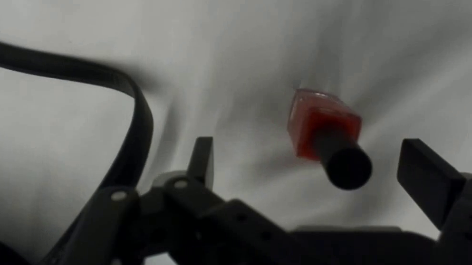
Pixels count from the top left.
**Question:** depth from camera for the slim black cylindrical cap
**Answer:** 0.131 metres.

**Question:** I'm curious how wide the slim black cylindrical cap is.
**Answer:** 0.016 metres.

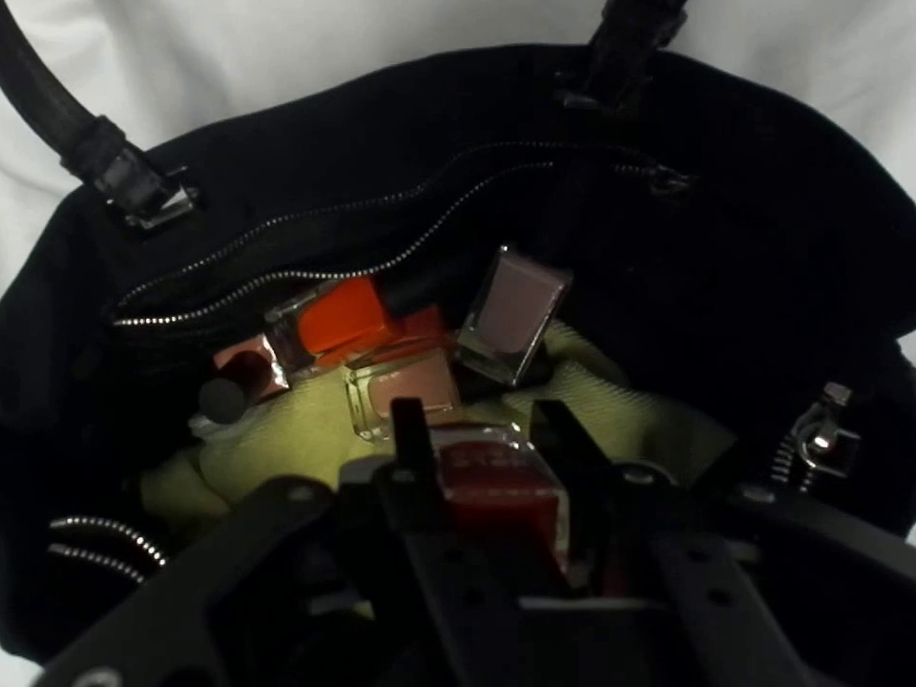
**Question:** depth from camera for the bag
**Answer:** 0.219 metres.

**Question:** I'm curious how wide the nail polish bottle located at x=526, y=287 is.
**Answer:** 0.025 metres.

